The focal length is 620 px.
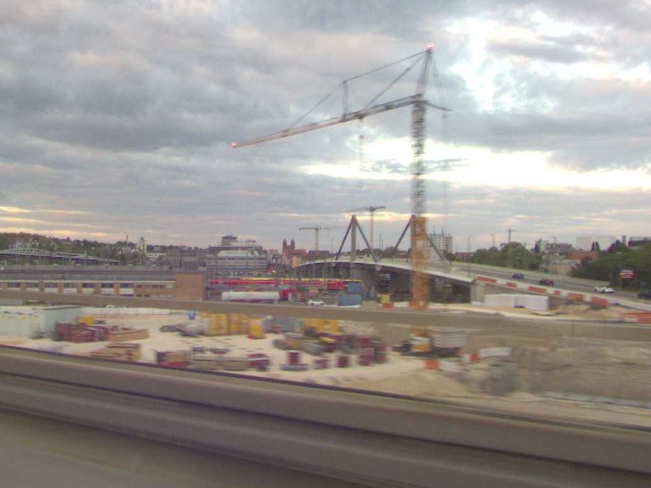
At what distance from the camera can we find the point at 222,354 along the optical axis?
2179 inches

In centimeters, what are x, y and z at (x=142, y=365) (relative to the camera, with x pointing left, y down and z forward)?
(1510, 964, 4940)

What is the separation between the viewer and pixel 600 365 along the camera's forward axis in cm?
7822

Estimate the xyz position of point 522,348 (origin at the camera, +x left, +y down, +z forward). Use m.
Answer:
(-24.46, 12.73, 83.59)

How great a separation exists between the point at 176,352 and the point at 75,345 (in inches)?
630

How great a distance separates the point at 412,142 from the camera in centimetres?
7749

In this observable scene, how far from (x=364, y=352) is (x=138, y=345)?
1949 cm

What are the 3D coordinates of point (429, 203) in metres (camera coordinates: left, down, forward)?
(-12.13, -4.66, 77.10)

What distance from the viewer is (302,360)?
177 feet

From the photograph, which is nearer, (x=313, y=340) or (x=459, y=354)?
(x=313, y=340)

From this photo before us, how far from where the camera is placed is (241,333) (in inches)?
2759

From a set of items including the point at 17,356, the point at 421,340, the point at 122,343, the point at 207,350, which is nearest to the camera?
the point at 17,356

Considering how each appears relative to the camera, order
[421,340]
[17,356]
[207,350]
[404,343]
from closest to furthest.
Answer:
1. [17,356]
2. [207,350]
3. [421,340]
4. [404,343]

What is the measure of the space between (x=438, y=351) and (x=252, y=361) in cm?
2960

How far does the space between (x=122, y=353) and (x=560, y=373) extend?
5291cm

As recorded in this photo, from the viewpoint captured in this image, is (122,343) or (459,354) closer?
(122,343)

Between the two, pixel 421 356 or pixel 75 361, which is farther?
pixel 421 356

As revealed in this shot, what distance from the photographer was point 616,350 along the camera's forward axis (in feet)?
259

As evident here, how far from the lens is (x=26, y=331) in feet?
239

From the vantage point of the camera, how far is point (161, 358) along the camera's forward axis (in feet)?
159

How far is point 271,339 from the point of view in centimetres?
6626

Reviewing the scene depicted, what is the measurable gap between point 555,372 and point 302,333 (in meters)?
30.5

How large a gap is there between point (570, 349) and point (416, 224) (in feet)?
77.7
